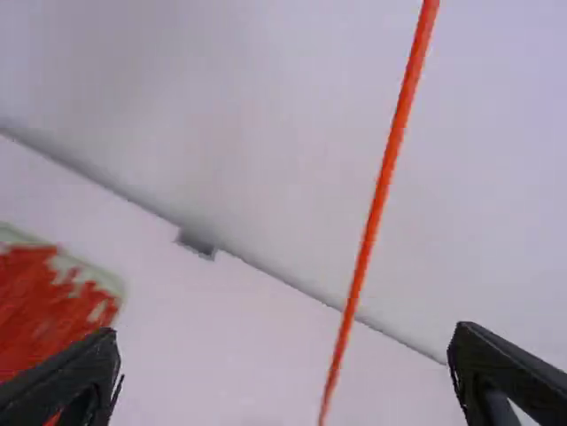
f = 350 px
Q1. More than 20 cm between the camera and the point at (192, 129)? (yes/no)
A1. yes

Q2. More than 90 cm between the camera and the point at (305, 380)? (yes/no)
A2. no

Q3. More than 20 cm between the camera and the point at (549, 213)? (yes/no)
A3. yes

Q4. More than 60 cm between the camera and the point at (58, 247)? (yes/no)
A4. no

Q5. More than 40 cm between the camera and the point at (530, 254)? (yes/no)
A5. yes

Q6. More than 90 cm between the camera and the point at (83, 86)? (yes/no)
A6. no

